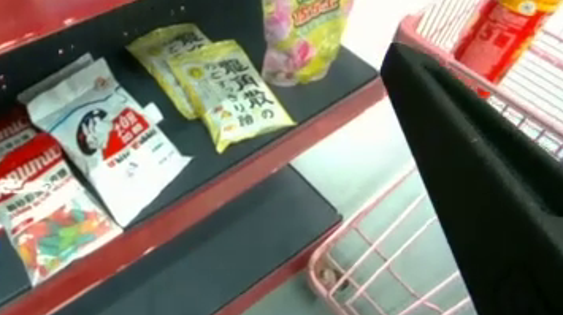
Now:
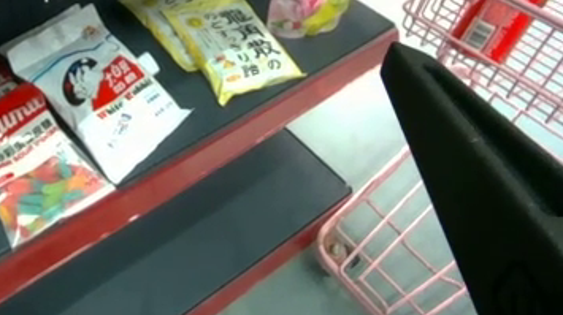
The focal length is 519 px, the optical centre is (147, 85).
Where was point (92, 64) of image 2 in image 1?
[103, 115]
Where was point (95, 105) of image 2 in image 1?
[106, 154]
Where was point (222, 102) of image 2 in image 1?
[220, 150]
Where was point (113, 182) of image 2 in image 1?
[121, 226]
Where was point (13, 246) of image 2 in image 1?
[33, 284]
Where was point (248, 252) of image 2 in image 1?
[243, 277]
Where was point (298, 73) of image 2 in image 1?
[289, 122]
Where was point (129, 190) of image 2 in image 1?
[136, 232]
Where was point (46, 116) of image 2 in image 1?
[62, 166]
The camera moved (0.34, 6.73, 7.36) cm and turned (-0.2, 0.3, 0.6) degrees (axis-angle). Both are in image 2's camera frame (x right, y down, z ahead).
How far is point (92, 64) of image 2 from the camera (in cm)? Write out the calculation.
Same point in image 1: (103, 115)
Lens distortion: small
Without the rotation = (103, 115) rotated by (0.2, -0.3, -0.6) degrees = (101, 114)
Shift in y = 114 - 64 = 50 px
Pixels from centre = 114 - 85 = 29 px
Depth = (focal length × move down - pixels from centre × move ahead) / shift = (519 × 6.73 - 29 × 7.36) / 50 = (3492.87 - 213.44) / 50 = 3279.43 / 50 = 65.6 cm
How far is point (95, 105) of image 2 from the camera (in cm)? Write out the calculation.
Same point in image 1: (106, 154)
Lens distortion: small
Without the rotation = (106, 154) rotated by (0.2, -0.3, -0.6) degrees = (104, 153)
Shift in y = 153 - 105 = 48 px
Pixels from centre = 153 - 85 = 68 px
Depth = (focal length × move down - pixels from centre × move ahead) / shift = (519 × 6.73 - 68 × 7.36) / 48 = (3492.87 - 500.48) / 48 = 2992.39 / 48 = 62.3 cm
